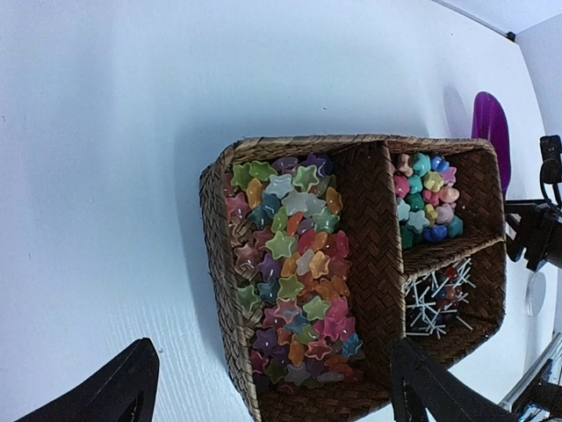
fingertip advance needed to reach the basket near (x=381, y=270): 3.7 in.
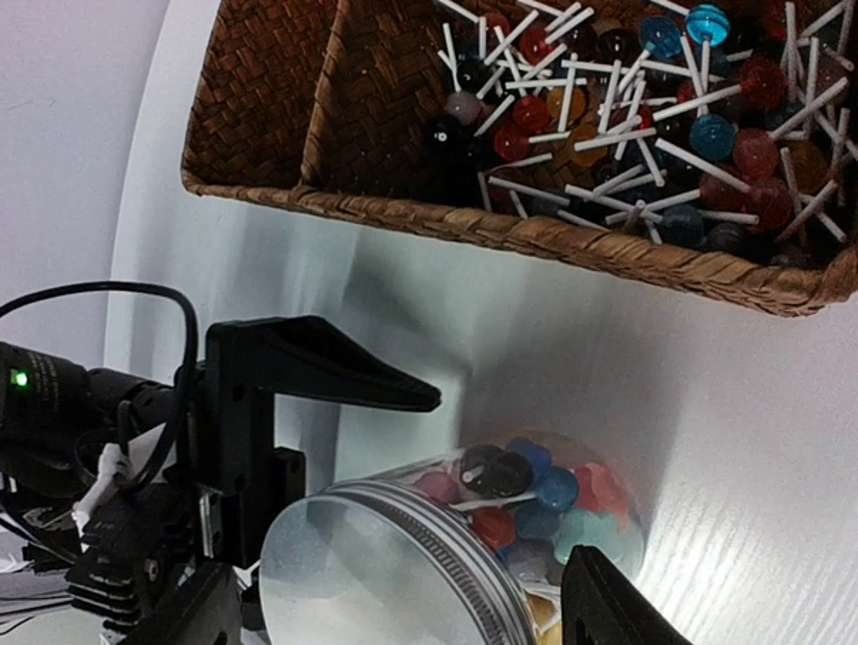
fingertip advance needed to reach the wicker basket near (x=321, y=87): 3.9 in.
